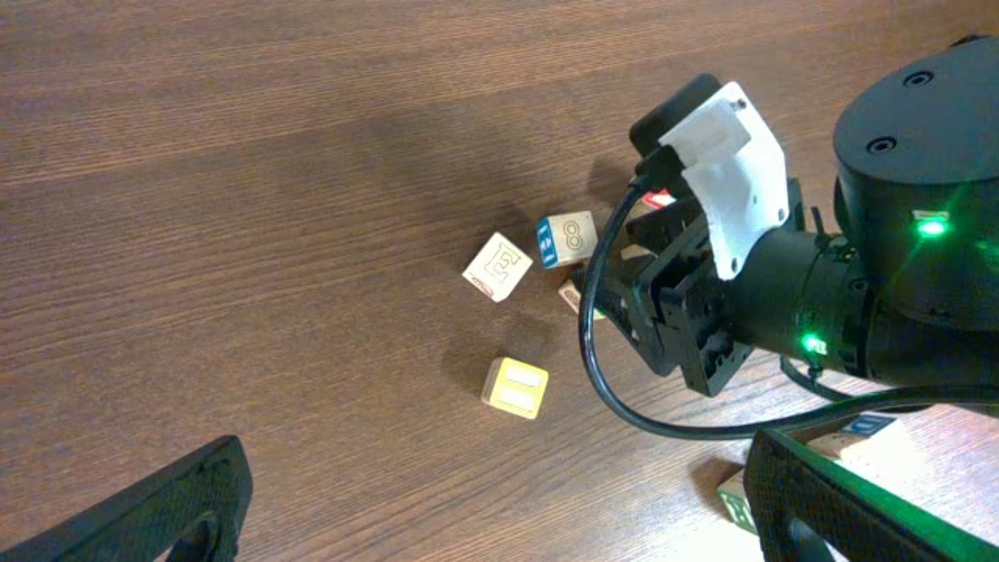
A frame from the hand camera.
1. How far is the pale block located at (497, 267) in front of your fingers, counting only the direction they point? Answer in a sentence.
Along the gripper's pointing direction, the pale block located at (497, 267) lies ahead of the fingertips by 21.7 centimetres.
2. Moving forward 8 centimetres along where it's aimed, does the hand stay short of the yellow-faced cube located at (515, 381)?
Yep
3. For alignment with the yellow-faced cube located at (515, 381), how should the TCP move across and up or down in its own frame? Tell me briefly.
It's 0.9 centimetres right and 11.7 centimetres down.
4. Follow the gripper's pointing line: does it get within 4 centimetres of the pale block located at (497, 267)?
Nope
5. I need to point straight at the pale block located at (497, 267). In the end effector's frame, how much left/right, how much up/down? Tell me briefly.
Move the gripper 0.2 centimetres left and 5.9 centimetres down.
